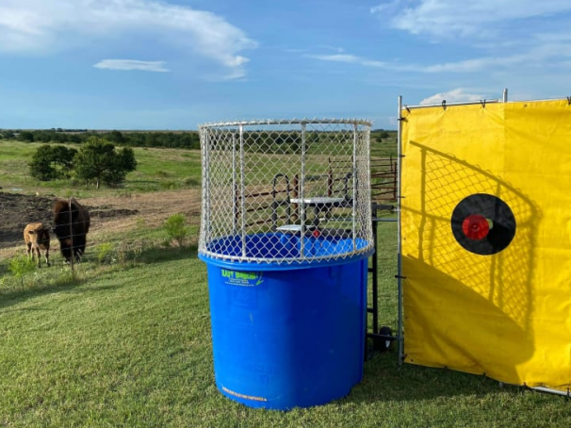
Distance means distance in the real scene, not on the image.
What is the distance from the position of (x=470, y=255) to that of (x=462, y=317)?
0.57 metres

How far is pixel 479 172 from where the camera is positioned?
447cm

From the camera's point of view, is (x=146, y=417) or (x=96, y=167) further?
(x=96, y=167)

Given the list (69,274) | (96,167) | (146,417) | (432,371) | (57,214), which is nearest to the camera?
(146,417)

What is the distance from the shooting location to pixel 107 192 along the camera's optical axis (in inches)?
1004

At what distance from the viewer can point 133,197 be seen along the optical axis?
22688mm

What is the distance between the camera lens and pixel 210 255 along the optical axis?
412 centimetres

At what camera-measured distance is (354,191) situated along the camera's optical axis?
414 cm

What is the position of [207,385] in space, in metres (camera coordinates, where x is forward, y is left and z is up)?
(4.55, 0.69, -1.51)

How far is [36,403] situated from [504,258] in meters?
4.17

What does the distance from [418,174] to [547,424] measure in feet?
7.34

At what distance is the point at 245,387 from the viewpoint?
4.16 metres

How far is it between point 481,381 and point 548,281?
106cm

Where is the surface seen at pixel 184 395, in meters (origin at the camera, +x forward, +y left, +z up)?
(4.36, 0.86, -1.54)

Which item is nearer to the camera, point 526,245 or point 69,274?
point 526,245

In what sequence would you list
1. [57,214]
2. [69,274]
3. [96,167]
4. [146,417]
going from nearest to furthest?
1. [146,417]
2. [69,274]
3. [57,214]
4. [96,167]

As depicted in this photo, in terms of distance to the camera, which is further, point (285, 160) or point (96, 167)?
point (96, 167)

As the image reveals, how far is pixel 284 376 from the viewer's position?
405 cm

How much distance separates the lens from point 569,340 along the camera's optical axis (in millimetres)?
4242

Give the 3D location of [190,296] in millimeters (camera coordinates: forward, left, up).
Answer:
(7168, 1330, -1155)

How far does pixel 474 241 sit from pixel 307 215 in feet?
7.92

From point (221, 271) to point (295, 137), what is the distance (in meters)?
1.21

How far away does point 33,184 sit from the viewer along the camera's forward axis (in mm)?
27662
